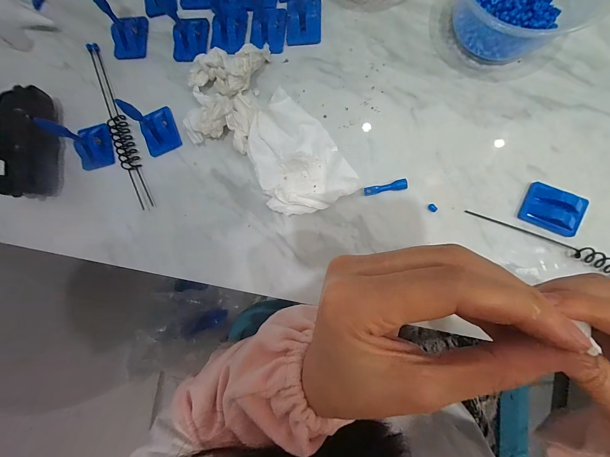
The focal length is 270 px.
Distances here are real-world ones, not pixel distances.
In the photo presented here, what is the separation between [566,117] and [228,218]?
1.034 ft

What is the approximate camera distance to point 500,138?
0.243m

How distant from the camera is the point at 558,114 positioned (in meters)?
0.239

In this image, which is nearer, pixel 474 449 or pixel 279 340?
pixel 279 340

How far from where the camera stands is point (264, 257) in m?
0.261

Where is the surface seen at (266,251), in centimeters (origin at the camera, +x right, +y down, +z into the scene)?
(-3.6, 2.2, 26.0)

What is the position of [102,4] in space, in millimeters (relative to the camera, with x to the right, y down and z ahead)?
(-186, -205, 251)

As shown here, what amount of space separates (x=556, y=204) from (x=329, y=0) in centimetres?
28.0

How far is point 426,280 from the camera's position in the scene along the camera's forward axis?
0.313 feet

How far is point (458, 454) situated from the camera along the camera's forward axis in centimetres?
25.3

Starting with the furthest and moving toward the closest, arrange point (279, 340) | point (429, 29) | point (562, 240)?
point (429, 29)
point (562, 240)
point (279, 340)

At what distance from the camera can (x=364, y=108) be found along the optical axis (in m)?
0.260

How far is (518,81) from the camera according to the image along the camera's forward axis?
24.5 cm

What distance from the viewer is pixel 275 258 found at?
0.259 meters

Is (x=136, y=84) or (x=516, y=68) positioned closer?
(x=516, y=68)

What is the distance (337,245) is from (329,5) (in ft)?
0.776

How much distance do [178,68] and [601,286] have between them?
0.370m

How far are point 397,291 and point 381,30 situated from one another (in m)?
0.271

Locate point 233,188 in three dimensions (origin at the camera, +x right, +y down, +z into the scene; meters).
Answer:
(-0.070, -0.039, 0.269)

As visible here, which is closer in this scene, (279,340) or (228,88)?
(279,340)

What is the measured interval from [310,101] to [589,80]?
9.52 inches

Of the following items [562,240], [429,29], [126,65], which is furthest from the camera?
[126,65]

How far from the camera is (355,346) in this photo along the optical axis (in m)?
0.109
